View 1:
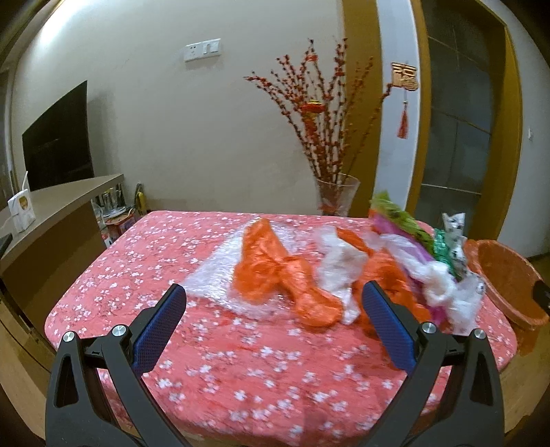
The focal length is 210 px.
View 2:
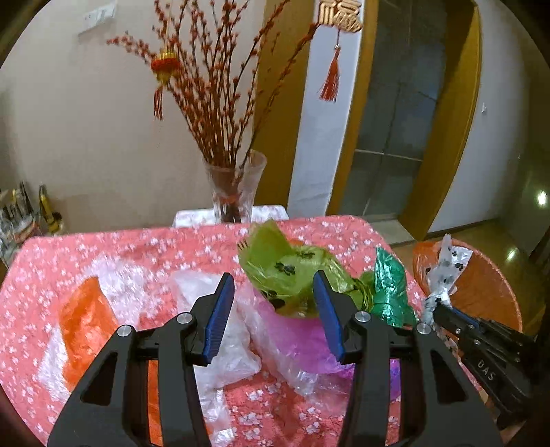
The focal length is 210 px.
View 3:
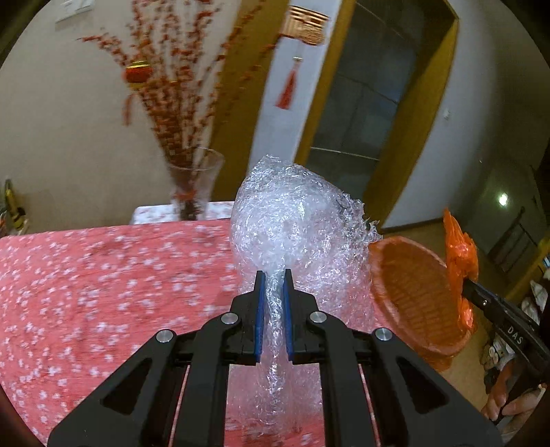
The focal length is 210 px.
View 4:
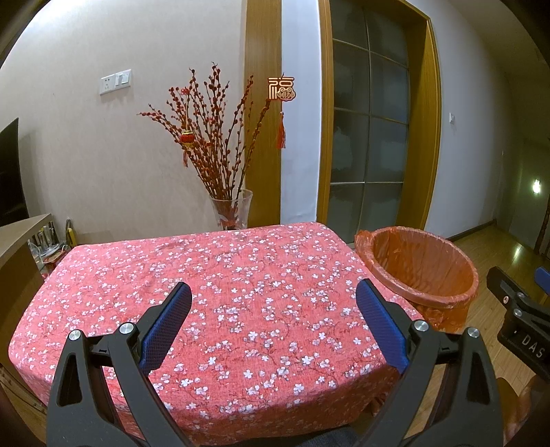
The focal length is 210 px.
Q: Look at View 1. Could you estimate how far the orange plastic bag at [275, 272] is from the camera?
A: The orange plastic bag at [275, 272] sits 24.5 cm from the camera.
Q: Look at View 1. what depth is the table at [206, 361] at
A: Looking through the camera, the table at [206, 361] is about 16.1 cm away.
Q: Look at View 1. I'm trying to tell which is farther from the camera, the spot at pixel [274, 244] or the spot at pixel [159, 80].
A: In terms of distance to the camera, between the spot at pixel [274, 244] and the spot at pixel [159, 80] the larger belongs to the spot at pixel [159, 80].
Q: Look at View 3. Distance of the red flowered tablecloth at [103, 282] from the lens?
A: From where the picture was taken, the red flowered tablecloth at [103, 282] is about 19.2 cm away.
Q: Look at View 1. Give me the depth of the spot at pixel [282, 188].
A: The estimated depth of the spot at pixel [282, 188] from the camera is 94.2 cm.
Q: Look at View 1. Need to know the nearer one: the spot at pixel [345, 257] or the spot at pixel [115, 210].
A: Of the spot at pixel [345, 257] and the spot at pixel [115, 210], the one in front from the camera's view is the spot at pixel [345, 257].
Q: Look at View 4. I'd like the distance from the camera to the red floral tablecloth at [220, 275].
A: The image puts the red floral tablecloth at [220, 275] at a depth of 34.2 cm.
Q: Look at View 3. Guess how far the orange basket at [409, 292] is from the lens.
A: The scene depth at the orange basket at [409, 292] is 45.0 cm.
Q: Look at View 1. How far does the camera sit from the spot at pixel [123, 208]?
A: In camera coordinates, the spot at pixel [123, 208] has a depth of 91.7 cm.
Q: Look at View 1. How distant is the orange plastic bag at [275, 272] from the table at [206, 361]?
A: Taking depth into account, the table at [206, 361] and the orange plastic bag at [275, 272] are 12.9 cm apart.
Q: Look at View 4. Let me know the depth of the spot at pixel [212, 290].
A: As far as I can tell, the spot at pixel [212, 290] is 30.7 cm from the camera.
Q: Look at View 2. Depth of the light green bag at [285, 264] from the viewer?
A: The depth of the light green bag at [285, 264] is 13.2 cm.
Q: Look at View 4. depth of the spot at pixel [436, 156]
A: The estimated depth of the spot at pixel [436, 156] from the camera is 117.8 cm.
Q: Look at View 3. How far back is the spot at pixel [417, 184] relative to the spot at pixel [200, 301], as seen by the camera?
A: The camera's distance to the spot at pixel [417, 184] is greater than its distance to the spot at pixel [200, 301] by 127.7 cm.
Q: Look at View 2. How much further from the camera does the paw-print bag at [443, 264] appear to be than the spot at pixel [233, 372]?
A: The front-to-back separation from the spot at pixel [233, 372] back to the paw-print bag at [443, 264] is 2.9 cm.
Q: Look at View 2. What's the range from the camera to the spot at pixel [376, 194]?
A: The camera is separated from the spot at pixel [376, 194] by 142.8 cm.
